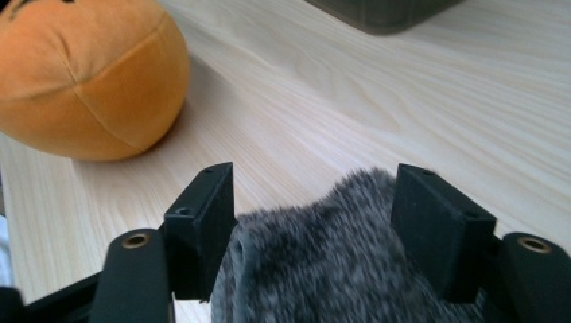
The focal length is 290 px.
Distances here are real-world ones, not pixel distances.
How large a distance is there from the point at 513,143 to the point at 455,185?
1.91 inches

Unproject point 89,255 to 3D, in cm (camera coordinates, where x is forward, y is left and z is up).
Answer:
(17.2, 11.6, -5.6)

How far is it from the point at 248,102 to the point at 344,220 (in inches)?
5.24

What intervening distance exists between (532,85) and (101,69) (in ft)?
0.875

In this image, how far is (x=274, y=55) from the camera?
0.889 feet

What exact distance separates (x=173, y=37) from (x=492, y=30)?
0.825 ft

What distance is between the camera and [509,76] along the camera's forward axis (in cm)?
20.6

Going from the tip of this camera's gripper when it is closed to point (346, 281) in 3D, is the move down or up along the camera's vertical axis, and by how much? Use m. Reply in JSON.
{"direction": "down", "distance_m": 0.042}

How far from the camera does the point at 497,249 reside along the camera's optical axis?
66 mm

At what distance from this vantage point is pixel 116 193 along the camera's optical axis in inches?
7.82

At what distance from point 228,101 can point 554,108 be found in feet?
0.734

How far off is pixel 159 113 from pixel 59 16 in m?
0.067

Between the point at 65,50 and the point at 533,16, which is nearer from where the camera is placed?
the point at 65,50

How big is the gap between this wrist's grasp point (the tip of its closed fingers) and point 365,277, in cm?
4.7

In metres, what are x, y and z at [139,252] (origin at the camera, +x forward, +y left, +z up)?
(0.062, 0.031, -0.019)

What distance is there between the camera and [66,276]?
0.166 m

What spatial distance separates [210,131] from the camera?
0.222 metres

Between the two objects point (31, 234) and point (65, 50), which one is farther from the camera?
point (31, 234)

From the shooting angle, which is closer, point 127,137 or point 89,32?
point 89,32

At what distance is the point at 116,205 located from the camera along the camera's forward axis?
0.630 feet

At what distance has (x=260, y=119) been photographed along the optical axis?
22.1 centimetres

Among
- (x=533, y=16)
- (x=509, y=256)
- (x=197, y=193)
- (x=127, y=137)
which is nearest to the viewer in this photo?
(x=509, y=256)

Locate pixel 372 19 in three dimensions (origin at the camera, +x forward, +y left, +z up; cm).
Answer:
(25.2, -7.5, 12.3)

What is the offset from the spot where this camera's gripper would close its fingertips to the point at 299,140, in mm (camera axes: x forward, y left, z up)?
(89, -1, 21)

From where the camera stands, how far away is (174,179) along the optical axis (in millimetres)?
198

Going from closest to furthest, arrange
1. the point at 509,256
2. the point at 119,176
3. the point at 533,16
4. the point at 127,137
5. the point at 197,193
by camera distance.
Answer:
the point at 509,256, the point at 197,193, the point at 127,137, the point at 119,176, the point at 533,16

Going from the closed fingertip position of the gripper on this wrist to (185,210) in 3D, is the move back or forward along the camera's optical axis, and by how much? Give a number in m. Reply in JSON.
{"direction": "back", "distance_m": 0.042}
